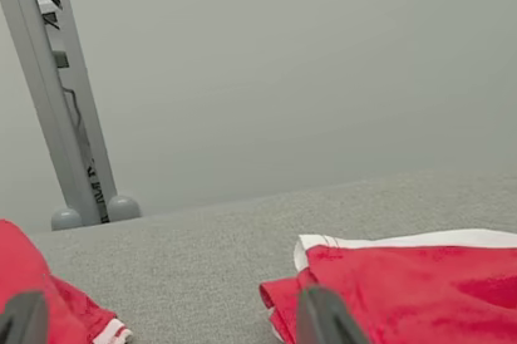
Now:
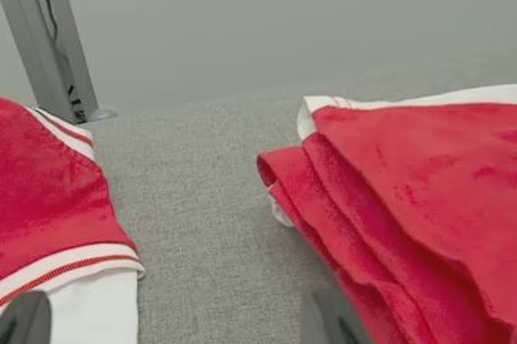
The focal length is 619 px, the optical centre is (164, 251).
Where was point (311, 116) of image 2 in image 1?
[305, 252]
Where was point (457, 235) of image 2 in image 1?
out of view
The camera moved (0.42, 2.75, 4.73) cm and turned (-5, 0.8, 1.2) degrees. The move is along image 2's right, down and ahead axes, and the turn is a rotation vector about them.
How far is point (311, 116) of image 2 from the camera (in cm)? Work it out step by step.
In image 1: (305, 252)
Lens distortion: small
With the camera's turn undone = (305, 252) rotated by (5, -0.8, -1.2) degrees = (296, 195)
Disparity in y = 195 - 116 = 79 px
Pixels from centre = 195 - 251 = -56 px
Depth = (focal length * move down - pixels from centre * move ahead) / disparity = (619 * 2.75 - (-56) * 4.73) / 79 = (1702.25 - (-264.88)) / 79 = 1967.13 / 79 = 24.9 cm
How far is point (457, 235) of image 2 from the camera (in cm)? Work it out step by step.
In image 1: out of view, so can't triangulate
Depth by eye: about 17.0 cm
